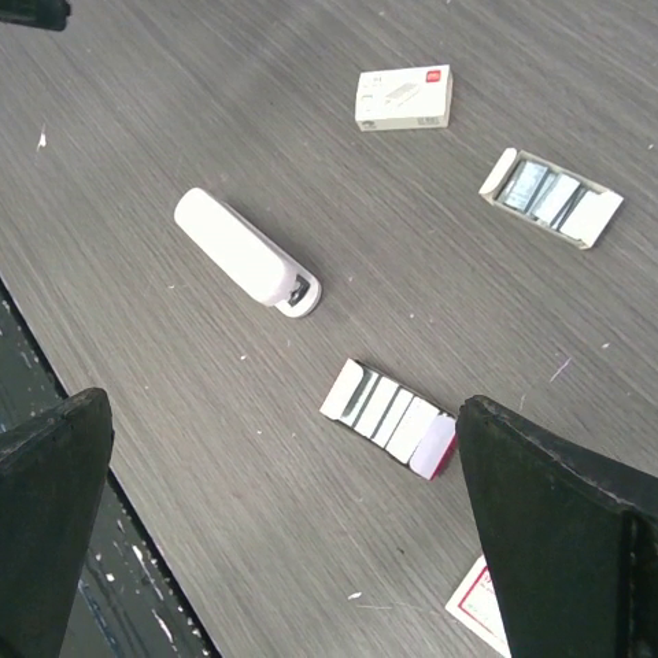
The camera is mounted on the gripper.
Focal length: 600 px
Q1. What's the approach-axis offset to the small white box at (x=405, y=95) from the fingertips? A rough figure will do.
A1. Approximately 0.25 metres.

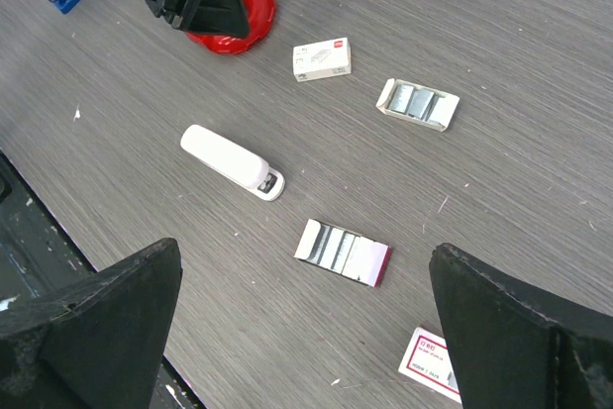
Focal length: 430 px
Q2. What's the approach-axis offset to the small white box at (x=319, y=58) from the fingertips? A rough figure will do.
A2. Approximately 0.29 metres.

